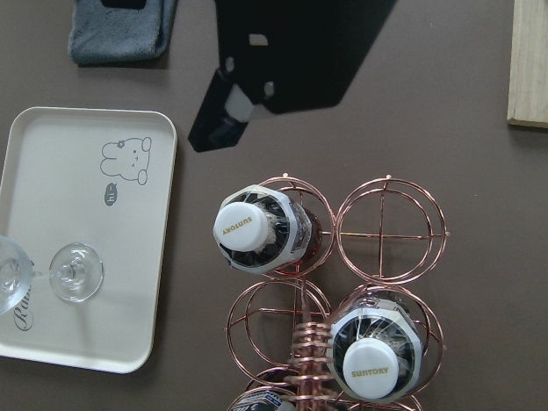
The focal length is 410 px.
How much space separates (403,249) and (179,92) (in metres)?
0.326

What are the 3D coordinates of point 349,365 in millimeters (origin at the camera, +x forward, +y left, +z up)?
(274, -51, -108)

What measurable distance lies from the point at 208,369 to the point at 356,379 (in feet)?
0.776

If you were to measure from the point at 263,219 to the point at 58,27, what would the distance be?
0.456 metres

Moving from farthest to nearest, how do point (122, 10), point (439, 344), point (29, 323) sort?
point (122, 10) → point (29, 323) → point (439, 344)

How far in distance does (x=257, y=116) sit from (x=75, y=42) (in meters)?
0.453

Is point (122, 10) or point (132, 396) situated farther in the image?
point (122, 10)

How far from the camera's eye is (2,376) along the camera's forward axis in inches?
19.20

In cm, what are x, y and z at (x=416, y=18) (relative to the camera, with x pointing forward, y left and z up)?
(48.1, -16.7, 22.0)

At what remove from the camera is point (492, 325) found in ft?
1.397

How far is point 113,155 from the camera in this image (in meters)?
0.506

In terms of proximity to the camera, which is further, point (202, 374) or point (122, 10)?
point (122, 10)

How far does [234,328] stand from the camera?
460mm

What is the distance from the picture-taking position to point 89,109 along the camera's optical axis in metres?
0.512

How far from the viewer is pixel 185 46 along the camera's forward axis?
515mm

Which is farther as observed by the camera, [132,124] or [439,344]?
[132,124]

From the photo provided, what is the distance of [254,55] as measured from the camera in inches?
6.37

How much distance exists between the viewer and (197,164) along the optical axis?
1.613 ft

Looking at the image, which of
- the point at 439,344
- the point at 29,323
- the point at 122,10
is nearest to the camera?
the point at 439,344

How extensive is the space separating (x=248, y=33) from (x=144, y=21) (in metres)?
0.420

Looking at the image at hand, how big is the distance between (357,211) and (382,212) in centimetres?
2.7

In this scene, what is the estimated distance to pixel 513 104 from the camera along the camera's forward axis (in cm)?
44.4

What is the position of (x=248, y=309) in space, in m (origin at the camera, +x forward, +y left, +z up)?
(0.458, 0.029, -0.117)
